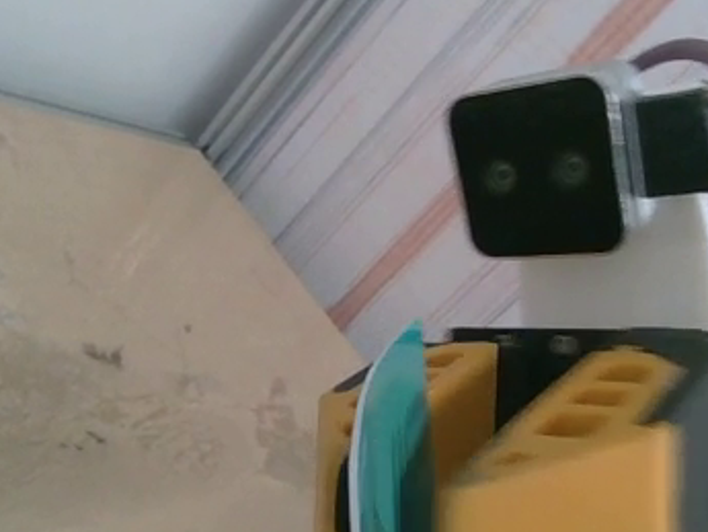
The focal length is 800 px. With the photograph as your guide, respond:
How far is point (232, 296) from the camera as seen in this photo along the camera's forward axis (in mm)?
701

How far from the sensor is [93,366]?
50.6cm

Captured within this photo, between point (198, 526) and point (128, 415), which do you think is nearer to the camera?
point (198, 526)

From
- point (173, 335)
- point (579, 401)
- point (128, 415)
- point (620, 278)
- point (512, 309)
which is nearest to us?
point (579, 401)

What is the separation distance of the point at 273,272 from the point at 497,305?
0.225 m

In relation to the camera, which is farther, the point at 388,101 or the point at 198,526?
the point at 388,101

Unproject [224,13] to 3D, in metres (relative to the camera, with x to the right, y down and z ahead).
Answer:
(-0.143, -0.278, 0.903)

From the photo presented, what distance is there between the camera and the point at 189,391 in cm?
55.7

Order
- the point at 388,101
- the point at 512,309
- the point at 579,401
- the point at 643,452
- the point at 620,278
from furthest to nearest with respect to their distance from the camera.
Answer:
the point at 388,101 > the point at 512,309 > the point at 620,278 > the point at 579,401 > the point at 643,452

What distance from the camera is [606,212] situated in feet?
0.613

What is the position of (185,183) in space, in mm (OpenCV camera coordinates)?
(-168, -81, 808)

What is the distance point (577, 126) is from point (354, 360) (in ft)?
1.982

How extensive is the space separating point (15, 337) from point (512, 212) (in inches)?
14.66

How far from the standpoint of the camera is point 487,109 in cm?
19.6

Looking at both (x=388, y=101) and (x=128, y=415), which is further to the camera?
(x=388, y=101)

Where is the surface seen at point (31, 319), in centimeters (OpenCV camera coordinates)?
(-20.2, 3.4, 49.9)

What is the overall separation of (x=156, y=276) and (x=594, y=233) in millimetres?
498

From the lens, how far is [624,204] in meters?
0.185

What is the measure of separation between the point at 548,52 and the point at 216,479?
526mm

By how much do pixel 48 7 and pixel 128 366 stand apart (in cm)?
40.2

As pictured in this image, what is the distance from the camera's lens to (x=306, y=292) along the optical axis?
817mm

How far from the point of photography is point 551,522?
11.8 cm

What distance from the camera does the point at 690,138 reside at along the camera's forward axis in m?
0.179
